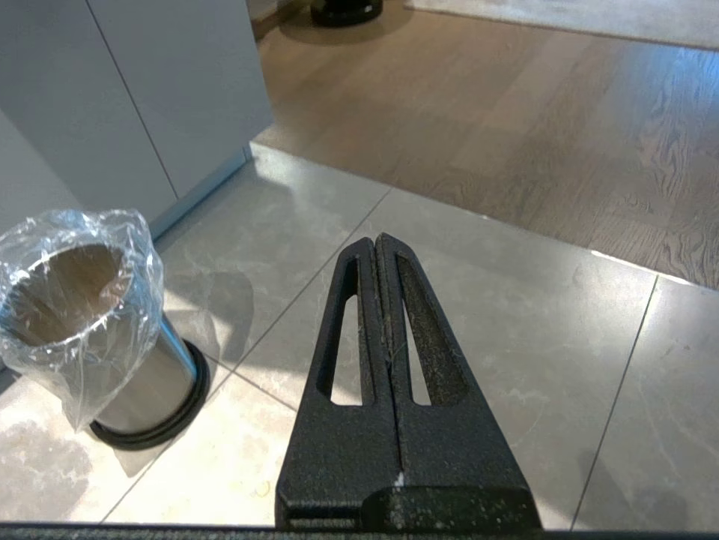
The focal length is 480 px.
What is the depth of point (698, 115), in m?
1.215
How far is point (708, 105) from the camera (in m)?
1.237
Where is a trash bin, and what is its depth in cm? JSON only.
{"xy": [113, 332], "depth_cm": 63.0}
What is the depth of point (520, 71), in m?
1.436
